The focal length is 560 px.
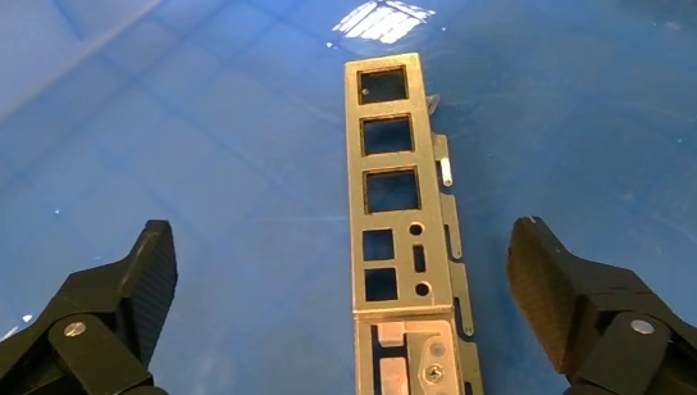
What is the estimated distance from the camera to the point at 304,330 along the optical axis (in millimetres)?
167

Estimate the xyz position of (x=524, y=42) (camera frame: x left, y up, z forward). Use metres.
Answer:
(-0.065, 0.057, 0.213)

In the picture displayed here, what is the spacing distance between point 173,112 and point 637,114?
0.166m

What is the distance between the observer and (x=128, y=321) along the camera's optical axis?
0.386 ft

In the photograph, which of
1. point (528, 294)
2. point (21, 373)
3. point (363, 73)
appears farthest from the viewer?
point (363, 73)

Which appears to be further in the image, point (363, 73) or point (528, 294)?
point (363, 73)

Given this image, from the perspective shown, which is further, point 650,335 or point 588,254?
point 588,254

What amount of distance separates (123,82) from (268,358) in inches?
5.29

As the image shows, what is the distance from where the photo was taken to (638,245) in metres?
0.170

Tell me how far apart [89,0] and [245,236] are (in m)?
0.129

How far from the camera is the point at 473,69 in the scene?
0.209 m

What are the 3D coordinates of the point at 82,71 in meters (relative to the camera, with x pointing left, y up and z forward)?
(0.115, 0.054, 0.233)

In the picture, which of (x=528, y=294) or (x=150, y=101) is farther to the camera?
(x=150, y=101)

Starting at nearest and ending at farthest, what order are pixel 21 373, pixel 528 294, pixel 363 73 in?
pixel 21 373
pixel 528 294
pixel 363 73

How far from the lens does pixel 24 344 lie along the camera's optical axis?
0.332ft

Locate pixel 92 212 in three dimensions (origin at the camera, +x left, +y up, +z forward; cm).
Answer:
(9.3, -0.5, 19.7)

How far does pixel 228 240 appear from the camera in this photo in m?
0.185

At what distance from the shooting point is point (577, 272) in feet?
0.425

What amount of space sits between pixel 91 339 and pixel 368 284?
0.075 metres

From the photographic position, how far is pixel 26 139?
0.218m

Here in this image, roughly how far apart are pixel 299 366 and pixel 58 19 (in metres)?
0.173

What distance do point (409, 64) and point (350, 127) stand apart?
0.032 metres

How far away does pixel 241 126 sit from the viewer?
208 millimetres
